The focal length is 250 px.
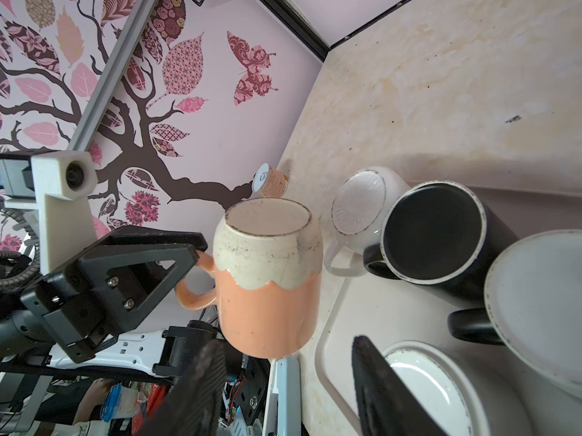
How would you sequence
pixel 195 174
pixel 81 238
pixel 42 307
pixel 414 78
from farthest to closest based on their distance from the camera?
pixel 195 174
pixel 414 78
pixel 81 238
pixel 42 307

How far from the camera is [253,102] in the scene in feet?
2.387

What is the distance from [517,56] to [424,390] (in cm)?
34.8

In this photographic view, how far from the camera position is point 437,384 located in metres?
0.169

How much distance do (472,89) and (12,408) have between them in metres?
1.176

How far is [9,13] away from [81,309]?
67.3cm

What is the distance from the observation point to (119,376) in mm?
459

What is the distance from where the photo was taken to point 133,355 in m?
0.413

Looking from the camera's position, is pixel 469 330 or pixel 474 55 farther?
pixel 474 55

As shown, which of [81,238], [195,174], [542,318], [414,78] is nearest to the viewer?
[542,318]

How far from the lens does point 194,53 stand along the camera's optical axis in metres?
0.635

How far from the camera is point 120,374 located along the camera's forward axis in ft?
1.495

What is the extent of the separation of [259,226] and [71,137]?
2.078 ft

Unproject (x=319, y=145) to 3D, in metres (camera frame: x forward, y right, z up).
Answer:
(0.579, 0.064, 0.159)

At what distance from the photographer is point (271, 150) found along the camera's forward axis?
77.8 cm

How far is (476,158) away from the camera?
0.284 meters

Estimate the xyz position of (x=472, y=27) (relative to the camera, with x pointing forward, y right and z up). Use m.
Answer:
(0.350, 0.256, 0.252)

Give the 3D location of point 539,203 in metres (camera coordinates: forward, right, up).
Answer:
(0.225, 0.218, 0.013)

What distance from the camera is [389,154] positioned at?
39.2 cm

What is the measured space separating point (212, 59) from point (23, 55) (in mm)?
388

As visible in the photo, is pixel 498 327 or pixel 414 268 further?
pixel 414 268

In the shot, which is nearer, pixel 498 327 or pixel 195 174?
pixel 498 327
